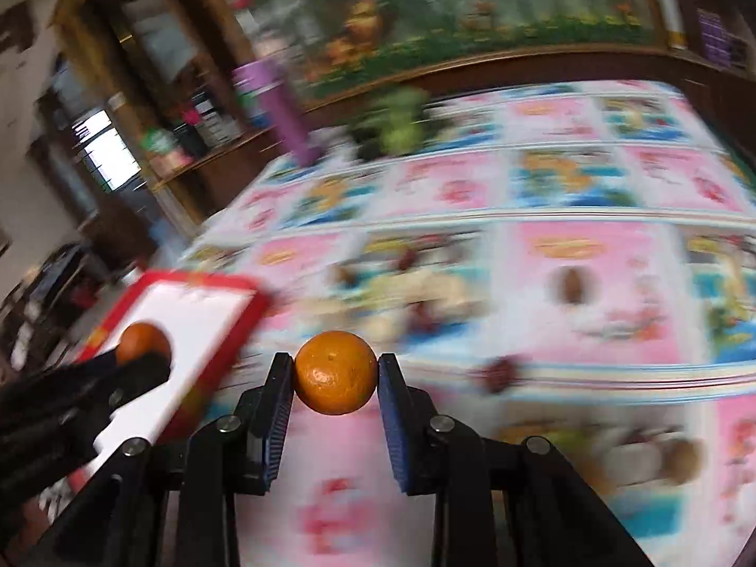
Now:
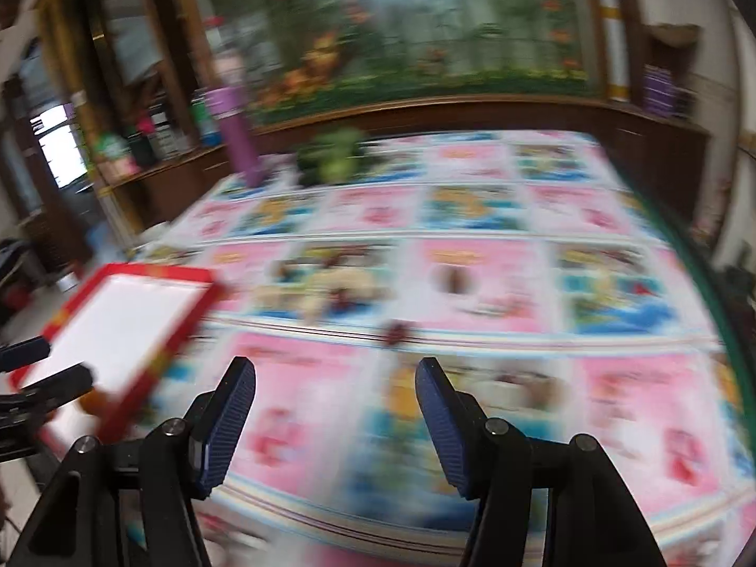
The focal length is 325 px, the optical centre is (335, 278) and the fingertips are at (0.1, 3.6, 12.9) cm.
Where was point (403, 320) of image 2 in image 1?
[509, 348]
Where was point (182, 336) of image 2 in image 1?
[224, 365]
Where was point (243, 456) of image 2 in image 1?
[294, 538]
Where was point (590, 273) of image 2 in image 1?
[720, 270]
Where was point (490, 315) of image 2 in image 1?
[620, 339]
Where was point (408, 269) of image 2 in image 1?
[507, 267]
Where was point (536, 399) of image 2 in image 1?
[668, 465]
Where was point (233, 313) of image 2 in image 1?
[285, 333]
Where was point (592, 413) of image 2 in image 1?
[727, 482]
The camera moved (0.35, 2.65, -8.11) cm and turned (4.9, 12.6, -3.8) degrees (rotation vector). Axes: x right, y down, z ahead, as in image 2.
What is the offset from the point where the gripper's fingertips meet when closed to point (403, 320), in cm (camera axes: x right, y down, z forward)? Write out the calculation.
Match in image 1: (509, 348)
Lens distortion: too large to triangulate
Estimated depth ≈ 26.0 cm
Right of the camera ≈ 5.6 cm
Down from the camera ≈ 3.4 cm
Offset = (right, down, depth) − fingertips = (5.6, 3.4, 26.0) − (0.1, 3.6, 12.9) = (5.5, -0.2, 13.1) cm
If I closed now, would that point be between the fingertips? no
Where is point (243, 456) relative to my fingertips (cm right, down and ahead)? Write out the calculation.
Match in image 1: (294, 538)
Lens distortion: too large to triangulate
Estimated depth ≈ 19.1 cm
Right of the camera ≈ -6.3 cm
Down from the camera ≈ 12.2 cm
Offset = (right, down, depth) − fingertips = (-6.3, 12.2, 19.1) − (0.1, 3.6, 12.9) = (-6.4, 8.6, 6.2) cm
If I closed now, would that point be between the fingertips? no
